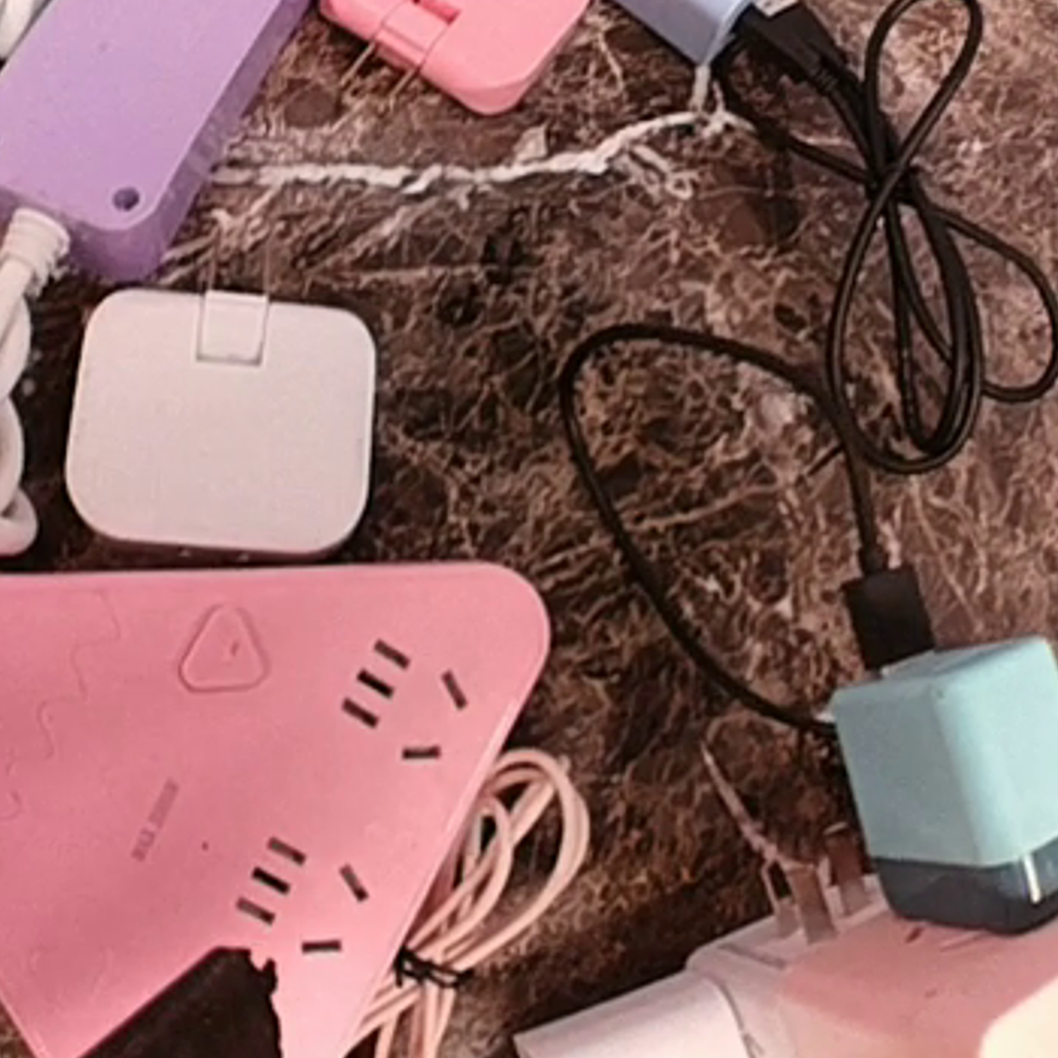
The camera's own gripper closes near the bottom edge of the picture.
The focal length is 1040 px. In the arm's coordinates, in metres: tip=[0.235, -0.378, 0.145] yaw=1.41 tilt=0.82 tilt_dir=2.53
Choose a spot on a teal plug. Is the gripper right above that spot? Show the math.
Teal plug: pixel (965, 763)
Going straight down, the gripper lands at: (456, 894)
Error right in the image: about 0.061 m
Error up in the image: about 0.025 m
Image right, in the arm's axes = (cos(yaw), sin(yaw)) = (cos(1.41), sin(1.41)) = (0.160, 0.987)
Image up, in the arm's axes = (-sin(yaw), cos(yaw)) = (-0.987, 0.160)
Move = error right * image right + error up * image up = 0.061 * (0.160, 0.987) + 0.025 * (-0.987, 0.160) = (-0.015, 0.064) m
Goal = tip + move = (0.235, -0.378) + (-0.015, 0.064) = (0.220, -0.314) m
Distance to move = sqrt((-0.015)^2 + 0.064^2) = 0.066 m
Lined up (within 0.02 m)? 0.066 >= 0.02, so no
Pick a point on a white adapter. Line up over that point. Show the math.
White adapter: pixel (219, 430)
Going straight down, the gripper lands at: (456, 894)
Error right in the image: about -0.053 m
Error up in the image: about 0.092 m
Image right, in the arm's axes = (cos(yaw), sin(yaw)) = (cos(1.41), sin(1.41)) = (0.160, 0.987)
Image up, in the arm's axes = (-sin(yaw), cos(yaw)) = (-0.987, 0.160)
Move = error right * image right + error up * image up = -0.053 * (0.160, 0.987) + 0.092 * (-0.987, 0.160) = (-0.099, -0.038) m
Goal = tip + move = (0.235, -0.378) + (-0.099, -0.038) = (0.136, -0.416) m
Distance to move = sqrt((-0.099)^2 + (-0.038)^2) = 0.106 m
Already lined up (within 0.02 m)? 0.106 >= 0.02, so no
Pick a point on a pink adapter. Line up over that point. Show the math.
Pink adapter: pixel (146, 772)
Going straight down, the gripper lands at: (456, 894)
Error right in the image: about -0.061 m
Error up in the image: about 0.021 m
Image right, in the arm's axes = (cos(yaw), sin(yaw)) = (cos(1.41), sin(1.41)) = (0.160, 0.987)
Image up, in the arm's axes = (-sin(yaw), cos(yaw)) = (-0.987, 0.160)
Move = error right * image right + error up * image up = -0.061 * (0.160, 0.987) + 0.021 * (-0.987, 0.160) = (-0.030, -0.057) m
Goal = tip + move = (0.235, -0.378) + (-0.030, -0.057) = (0.205, -0.435) m
Distance to move = sqrt((-0.030)^2 + (-0.057)^2) = 0.064 m
Already lined up (within 0.02 m)? 0.064 >= 0.02, so no
